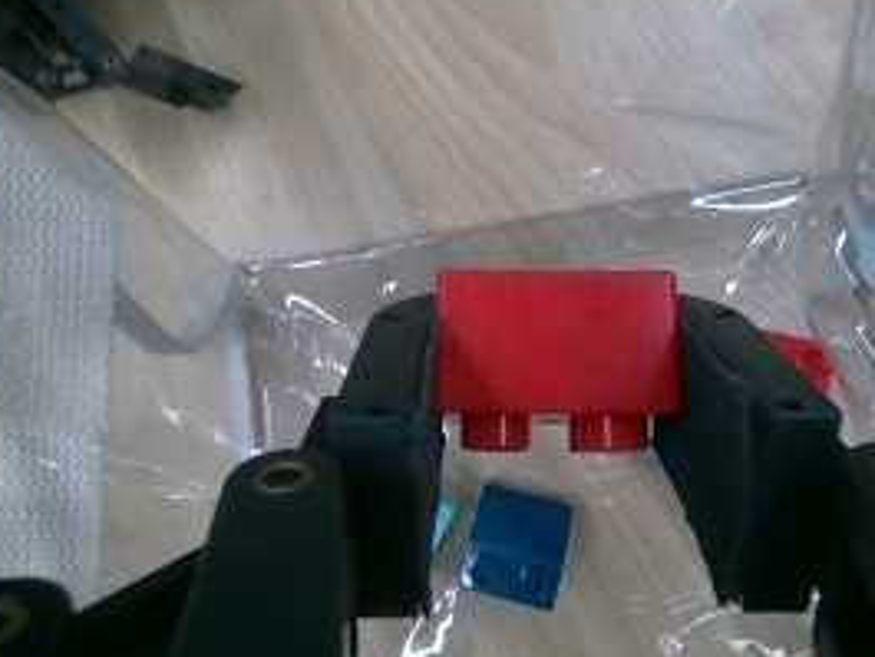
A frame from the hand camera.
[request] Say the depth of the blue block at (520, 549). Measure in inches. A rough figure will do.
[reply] Its depth is about 9 inches.
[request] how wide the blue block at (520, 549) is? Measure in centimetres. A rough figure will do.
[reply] 3 centimetres
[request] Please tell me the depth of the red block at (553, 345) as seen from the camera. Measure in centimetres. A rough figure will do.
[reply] The camera is 9 centimetres from the red block at (553, 345).
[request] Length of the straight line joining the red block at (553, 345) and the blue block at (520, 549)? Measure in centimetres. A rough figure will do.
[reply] Somewhere around 16 centimetres.
